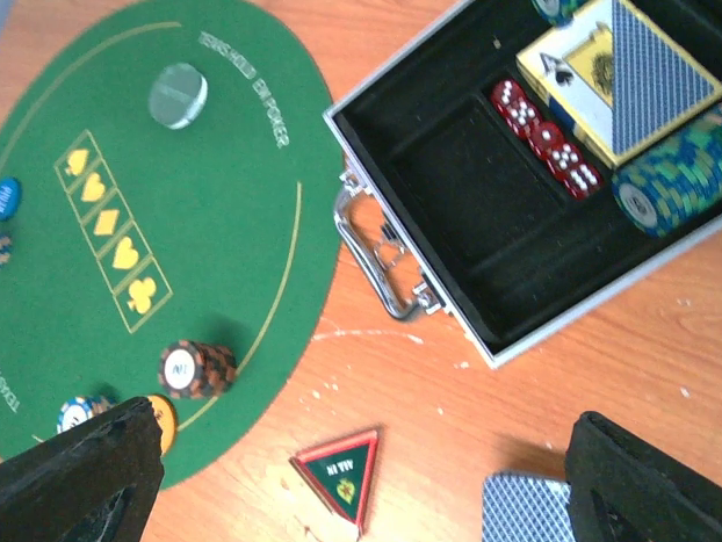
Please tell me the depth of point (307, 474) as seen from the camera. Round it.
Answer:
around 31 centimeters
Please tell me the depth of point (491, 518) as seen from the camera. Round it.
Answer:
around 23 centimeters
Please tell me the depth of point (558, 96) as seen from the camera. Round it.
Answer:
around 26 centimeters
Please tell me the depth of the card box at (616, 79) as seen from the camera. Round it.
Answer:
around 25 centimeters
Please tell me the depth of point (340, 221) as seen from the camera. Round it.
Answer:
around 32 centimeters
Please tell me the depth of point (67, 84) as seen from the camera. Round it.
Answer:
around 50 centimeters
